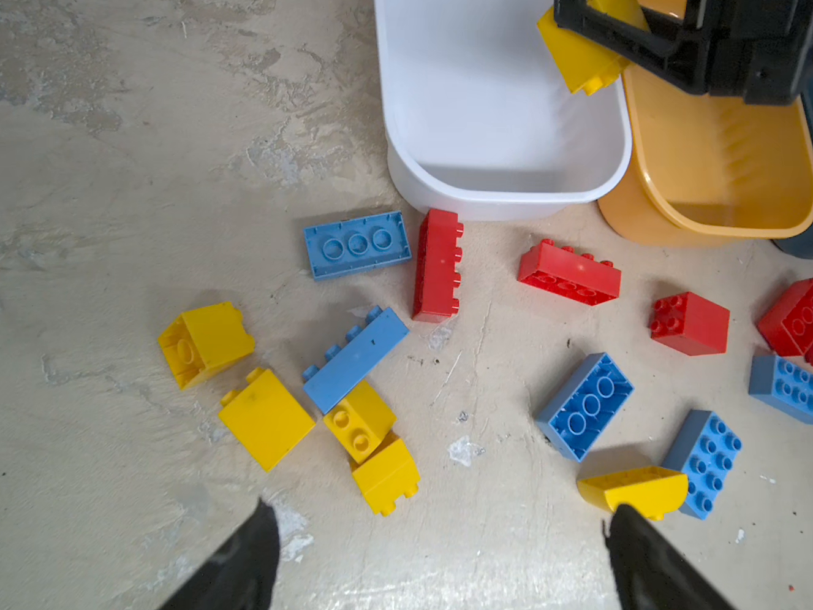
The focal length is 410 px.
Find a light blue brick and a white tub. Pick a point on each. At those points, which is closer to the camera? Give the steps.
Light blue brick: at (591, 395), depth ≈ 27.3 cm
White tub: at (501, 148), depth ≈ 31.5 cm
Comparison: 27.3 < 31.5
Closer to the camera: light blue brick
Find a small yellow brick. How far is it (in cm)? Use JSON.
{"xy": [652, 487], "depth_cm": 26.3}
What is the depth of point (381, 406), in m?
0.244
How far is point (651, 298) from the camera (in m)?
0.326
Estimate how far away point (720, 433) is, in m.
0.294
